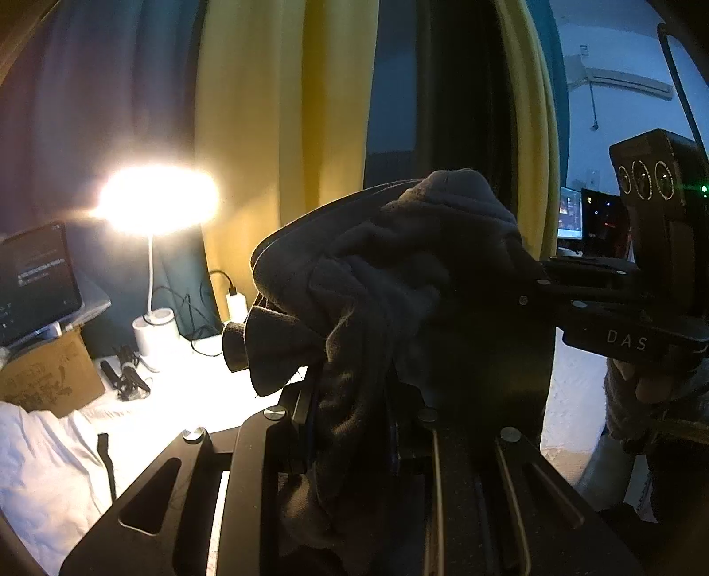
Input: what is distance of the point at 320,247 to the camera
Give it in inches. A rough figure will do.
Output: 4
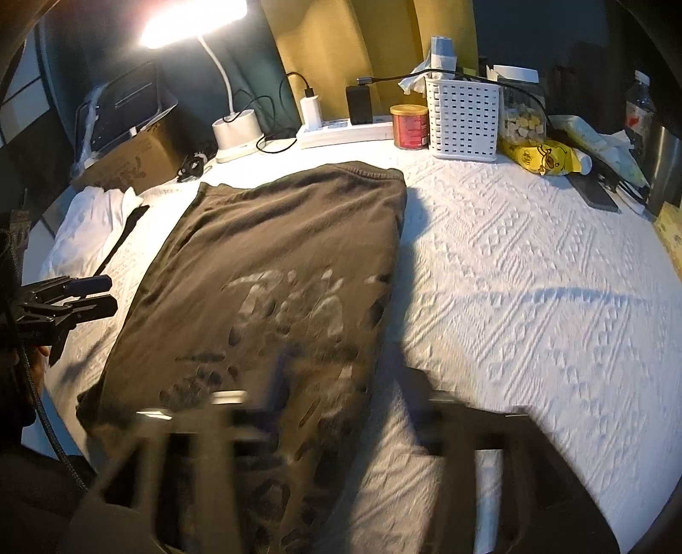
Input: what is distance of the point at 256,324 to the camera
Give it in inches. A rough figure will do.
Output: 7
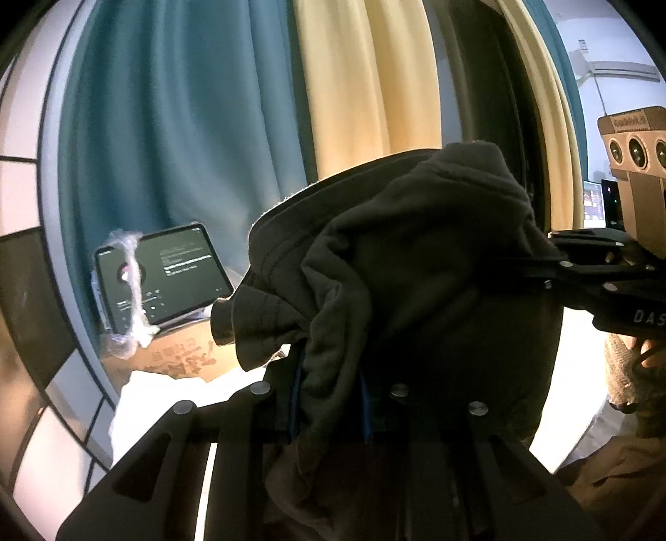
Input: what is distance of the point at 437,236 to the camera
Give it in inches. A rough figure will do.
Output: 4
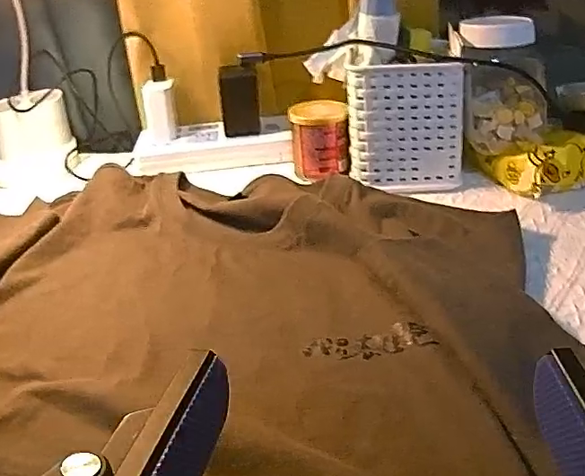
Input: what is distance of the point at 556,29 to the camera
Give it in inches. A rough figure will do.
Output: 26
